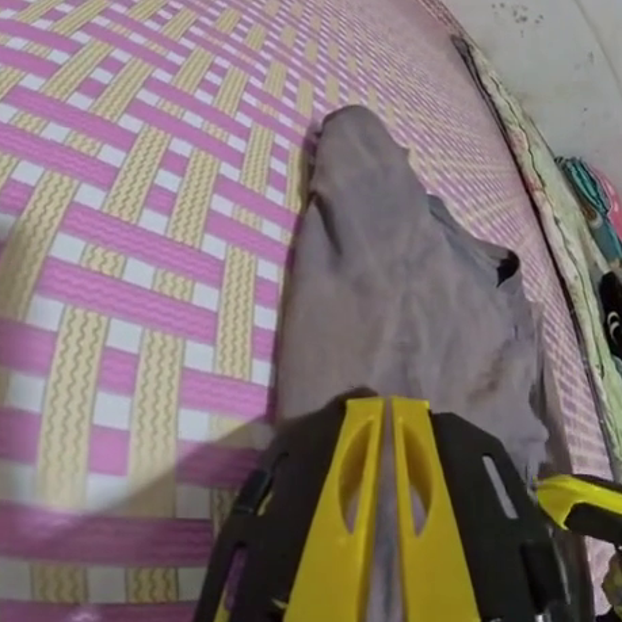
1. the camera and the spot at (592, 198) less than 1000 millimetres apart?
nope
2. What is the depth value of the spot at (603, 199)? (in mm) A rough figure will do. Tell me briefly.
The spot at (603, 199) sits 1757 millimetres from the camera.
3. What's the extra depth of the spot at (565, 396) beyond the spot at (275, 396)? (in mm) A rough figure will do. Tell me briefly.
The front-to-back separation from the spot at (275, 396) back to the spot at (565, 396) is 335 millimetres.
